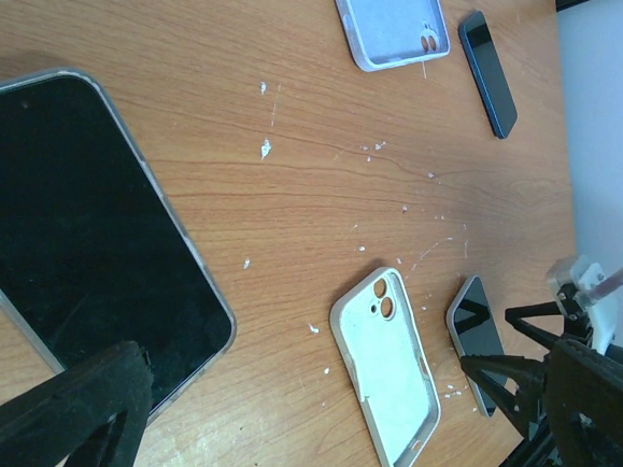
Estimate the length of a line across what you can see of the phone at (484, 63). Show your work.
True size ≈ 14.9 cm
Endpoints: (468, 16), (508, 133)
Size in the image = √((508 − 468)² + (133 − 16)²) = 124 px
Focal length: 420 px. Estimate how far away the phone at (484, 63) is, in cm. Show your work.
Depth = focal length × true size ÷ size in the image = 420 × 14.9 ÷ 124 = 50.5 cm
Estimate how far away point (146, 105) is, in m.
0.21
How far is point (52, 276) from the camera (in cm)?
16.4
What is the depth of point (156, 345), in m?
0.19
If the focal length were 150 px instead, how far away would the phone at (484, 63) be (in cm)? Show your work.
Depth = focal length × true size ÷ size in the image = 150 × 14.9 ÷ 124 = 18.0 cm
